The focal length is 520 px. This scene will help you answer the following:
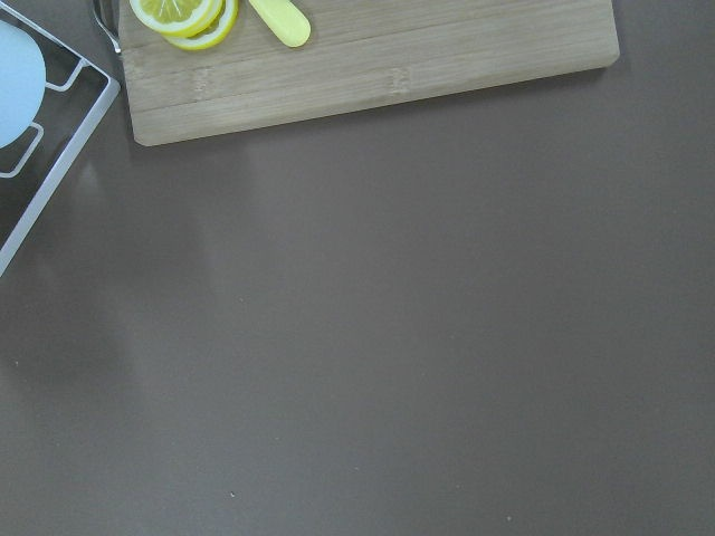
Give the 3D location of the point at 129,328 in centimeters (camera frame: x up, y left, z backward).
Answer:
(-4.2, 16.7, -37.8)

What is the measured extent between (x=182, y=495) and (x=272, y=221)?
209 millimetres

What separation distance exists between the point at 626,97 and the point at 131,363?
395mm

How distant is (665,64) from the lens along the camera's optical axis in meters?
0.350

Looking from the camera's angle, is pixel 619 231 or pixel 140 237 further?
pixel 140 237

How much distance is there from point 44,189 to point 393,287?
26.2 centimetres

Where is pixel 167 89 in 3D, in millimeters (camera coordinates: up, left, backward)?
(126, 133, -361)

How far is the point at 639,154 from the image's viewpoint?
0.352 m

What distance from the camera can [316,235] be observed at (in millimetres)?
368

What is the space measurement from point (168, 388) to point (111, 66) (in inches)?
9.37

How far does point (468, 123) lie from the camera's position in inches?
14.18

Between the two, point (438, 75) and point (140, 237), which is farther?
point (140, 237)

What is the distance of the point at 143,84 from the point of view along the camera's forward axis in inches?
14.25

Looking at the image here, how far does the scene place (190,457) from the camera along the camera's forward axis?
37.6cm

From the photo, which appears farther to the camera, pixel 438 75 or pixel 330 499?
pixel 330 499

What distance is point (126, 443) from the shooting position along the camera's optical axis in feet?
1.245

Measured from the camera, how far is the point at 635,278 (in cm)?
35.4

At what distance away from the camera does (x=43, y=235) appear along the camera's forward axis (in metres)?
0.382

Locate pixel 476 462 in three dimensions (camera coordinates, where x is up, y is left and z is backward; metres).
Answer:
(-0.134, -0.083, -0.362)

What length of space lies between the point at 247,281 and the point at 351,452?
142 mm

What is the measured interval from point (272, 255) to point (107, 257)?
12.2cm
